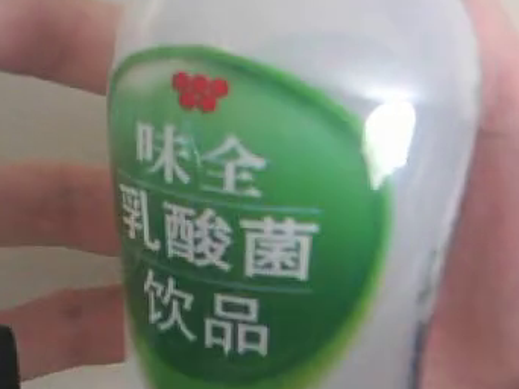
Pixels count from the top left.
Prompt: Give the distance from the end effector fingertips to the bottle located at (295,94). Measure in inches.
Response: roughly 1.9 inches

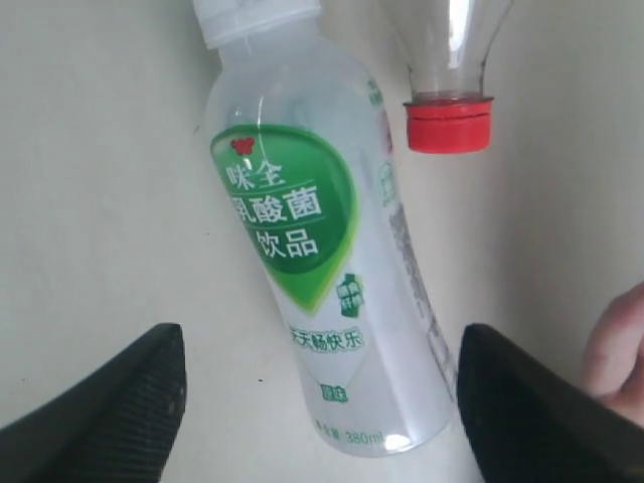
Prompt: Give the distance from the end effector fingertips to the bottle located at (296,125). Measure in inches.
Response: roughly 2.7 inches

